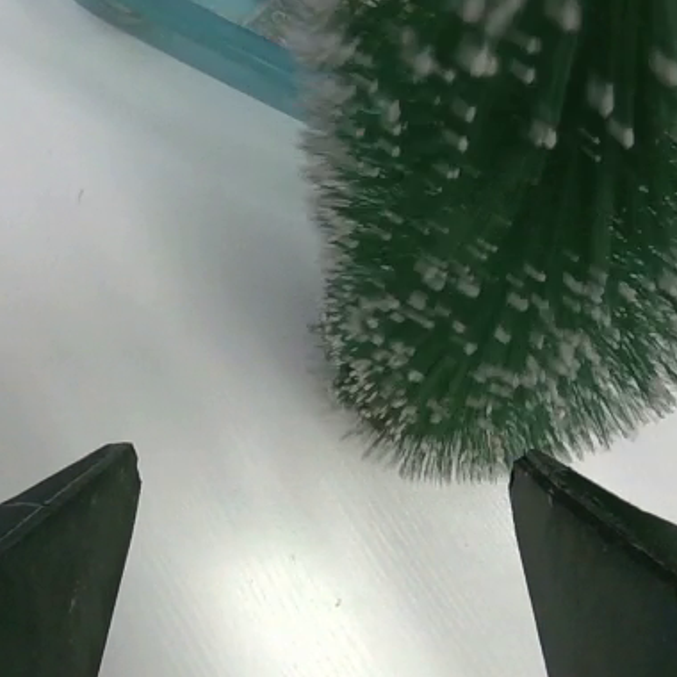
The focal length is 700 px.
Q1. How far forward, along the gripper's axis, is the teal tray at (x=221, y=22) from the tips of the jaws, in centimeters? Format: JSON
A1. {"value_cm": 23.7}

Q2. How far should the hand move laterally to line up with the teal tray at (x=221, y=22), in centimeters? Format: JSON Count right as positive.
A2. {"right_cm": -4.5}

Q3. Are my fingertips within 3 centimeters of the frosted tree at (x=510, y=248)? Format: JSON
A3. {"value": false}

